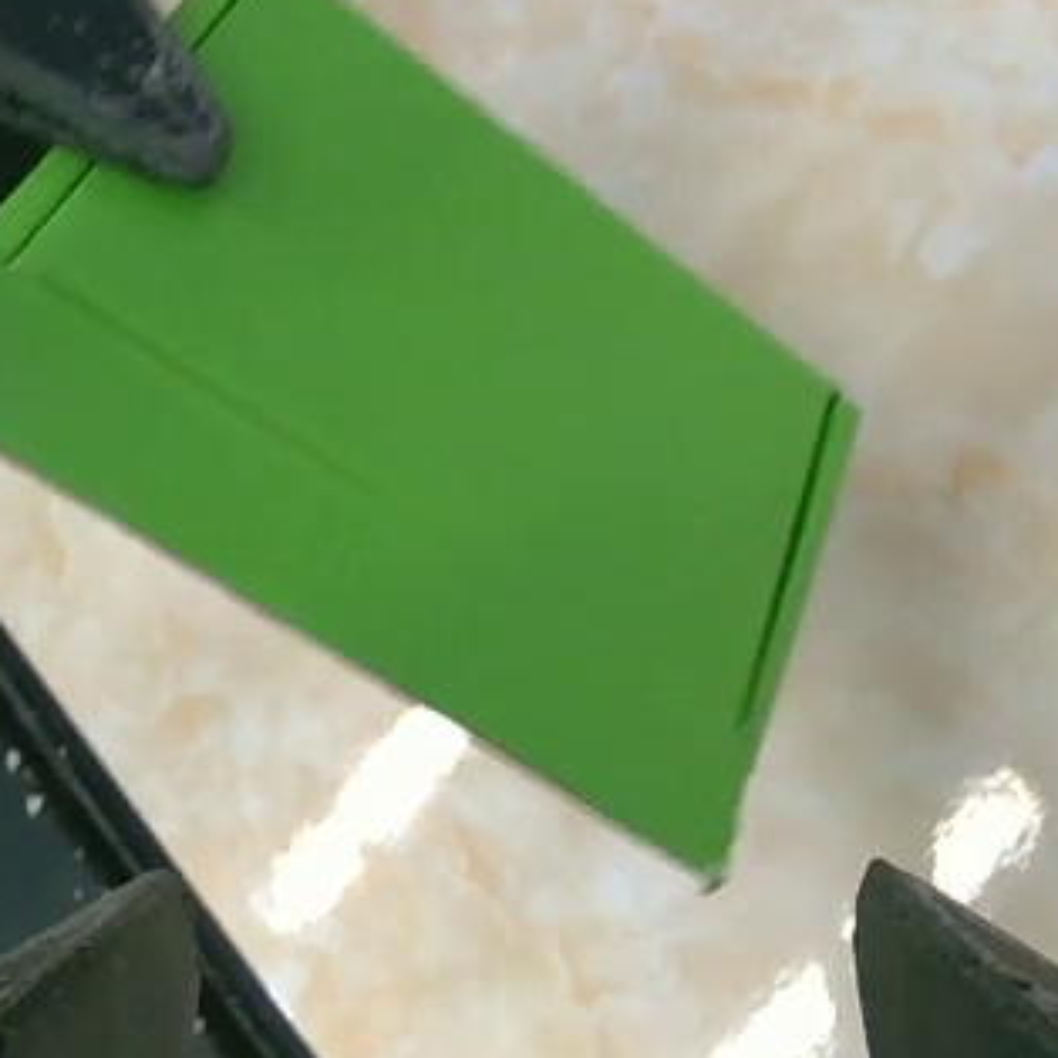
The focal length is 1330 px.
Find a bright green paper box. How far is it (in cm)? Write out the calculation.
Pixel: (382, 375)
Opposite edges: (59, 152), (799, 607)
Size in pixels = √((799 - 59)² + (607 - 152)²) = 869 px
True size ≈ 12.6 cm
Distance from the camera = focal length × true size / size in pixels = 1330 × 12.6 / 869 = 19.3 cm
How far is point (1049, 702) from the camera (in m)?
0.276
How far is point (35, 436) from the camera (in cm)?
15.8
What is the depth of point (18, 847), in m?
0.379
